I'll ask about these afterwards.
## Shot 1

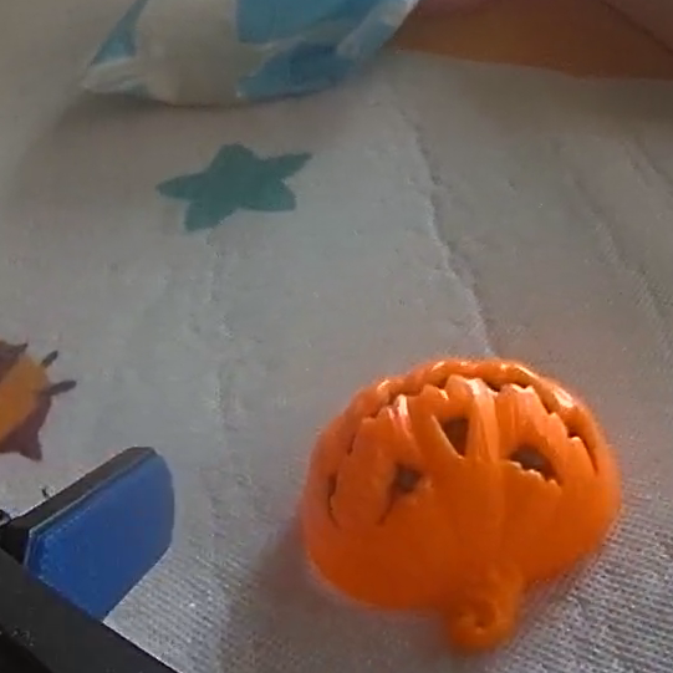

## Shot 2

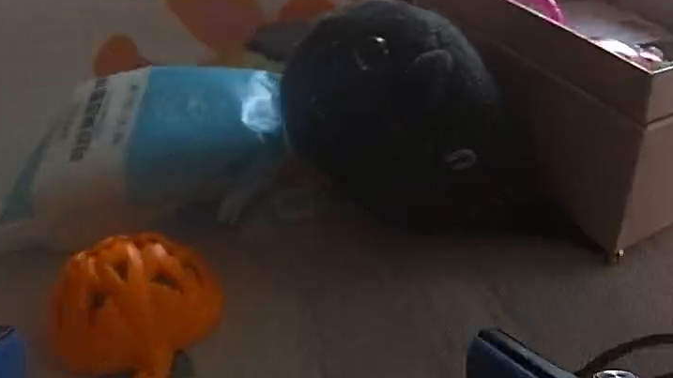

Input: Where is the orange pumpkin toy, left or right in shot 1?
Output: Right.
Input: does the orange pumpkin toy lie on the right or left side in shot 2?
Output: Left.
